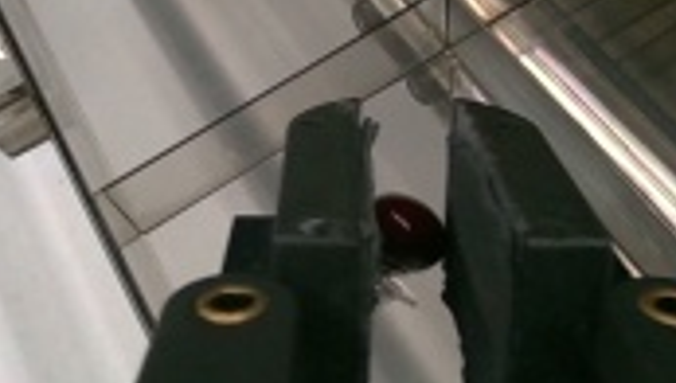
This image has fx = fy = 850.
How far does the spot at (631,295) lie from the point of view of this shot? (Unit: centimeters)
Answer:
7.1 cm
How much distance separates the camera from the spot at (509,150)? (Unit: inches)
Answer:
3.5 in
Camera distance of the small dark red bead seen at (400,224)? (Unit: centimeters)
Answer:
9.5 cm
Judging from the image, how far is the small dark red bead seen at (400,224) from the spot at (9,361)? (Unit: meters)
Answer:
0.147 m
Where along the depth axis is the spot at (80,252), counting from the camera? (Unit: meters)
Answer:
0.219 m
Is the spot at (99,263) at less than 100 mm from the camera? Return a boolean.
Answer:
False
